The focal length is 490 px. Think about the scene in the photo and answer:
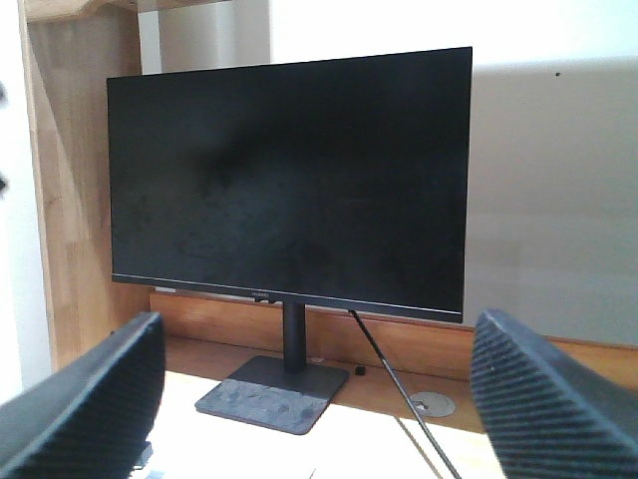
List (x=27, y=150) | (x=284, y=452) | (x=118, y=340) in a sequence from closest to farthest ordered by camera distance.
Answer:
(x=118, y=340), (x=284, y=452), (x=27, y=150)

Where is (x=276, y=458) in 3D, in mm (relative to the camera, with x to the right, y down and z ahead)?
(-49, 273, 589)

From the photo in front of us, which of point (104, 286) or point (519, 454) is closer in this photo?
point (519, 454)

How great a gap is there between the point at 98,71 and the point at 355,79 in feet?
1.514

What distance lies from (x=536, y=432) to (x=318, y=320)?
2.537 ft

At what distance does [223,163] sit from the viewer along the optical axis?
69.8 cm

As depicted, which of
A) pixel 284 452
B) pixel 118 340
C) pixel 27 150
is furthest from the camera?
pixel 27 150

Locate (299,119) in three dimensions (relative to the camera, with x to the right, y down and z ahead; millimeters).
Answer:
(-24, -142, 649)

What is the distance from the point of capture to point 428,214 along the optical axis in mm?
600

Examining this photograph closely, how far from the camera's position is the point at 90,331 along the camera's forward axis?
2.790 ft

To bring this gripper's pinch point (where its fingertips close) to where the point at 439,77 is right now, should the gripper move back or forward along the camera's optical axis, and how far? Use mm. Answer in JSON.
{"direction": "forward", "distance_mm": 460}

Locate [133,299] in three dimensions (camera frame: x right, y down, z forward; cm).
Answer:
(-35.0, 13.8, 94.1)

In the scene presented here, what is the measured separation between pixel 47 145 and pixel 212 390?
44.5 centimetres

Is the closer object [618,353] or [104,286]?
[618,353]

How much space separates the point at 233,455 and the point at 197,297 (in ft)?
1.276

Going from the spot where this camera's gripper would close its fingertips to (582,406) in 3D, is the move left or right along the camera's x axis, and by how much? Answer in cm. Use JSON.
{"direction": "right", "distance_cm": 4.1}

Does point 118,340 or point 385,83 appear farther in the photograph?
point 385,83

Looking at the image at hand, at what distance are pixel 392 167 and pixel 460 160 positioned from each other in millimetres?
81

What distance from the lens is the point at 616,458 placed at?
0.069m

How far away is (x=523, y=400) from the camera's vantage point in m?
0.097

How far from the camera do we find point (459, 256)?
1.947ft

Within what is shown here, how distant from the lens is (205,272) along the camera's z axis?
2.394 feet

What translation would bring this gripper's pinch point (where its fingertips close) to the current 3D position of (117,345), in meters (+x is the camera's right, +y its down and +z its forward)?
(-0.039, -0.007, -0.023)

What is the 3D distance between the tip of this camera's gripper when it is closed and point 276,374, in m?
0.707

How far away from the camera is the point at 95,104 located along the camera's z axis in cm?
82.1

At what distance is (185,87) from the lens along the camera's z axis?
2.320ft

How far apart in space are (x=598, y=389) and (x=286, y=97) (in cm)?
60.8
